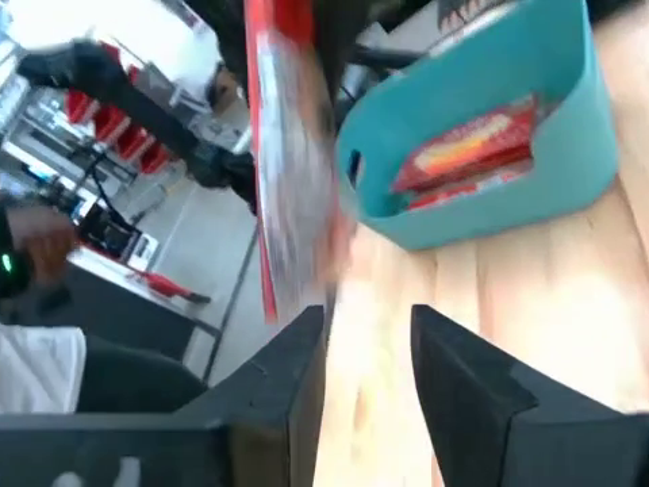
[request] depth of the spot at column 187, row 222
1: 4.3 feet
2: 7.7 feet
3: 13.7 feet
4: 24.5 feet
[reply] 3
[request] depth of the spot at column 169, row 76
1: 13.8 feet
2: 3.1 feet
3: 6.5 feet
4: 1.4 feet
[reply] 1
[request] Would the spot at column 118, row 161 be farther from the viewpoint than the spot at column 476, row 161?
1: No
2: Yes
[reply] 2
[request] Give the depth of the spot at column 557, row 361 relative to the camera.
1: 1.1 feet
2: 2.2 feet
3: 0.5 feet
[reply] 1
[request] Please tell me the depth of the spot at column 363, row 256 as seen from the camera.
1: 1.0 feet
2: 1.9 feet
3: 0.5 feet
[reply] 2
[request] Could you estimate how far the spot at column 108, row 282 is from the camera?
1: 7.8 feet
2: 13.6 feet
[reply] 1
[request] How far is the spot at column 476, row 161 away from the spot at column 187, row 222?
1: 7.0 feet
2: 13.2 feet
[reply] 2
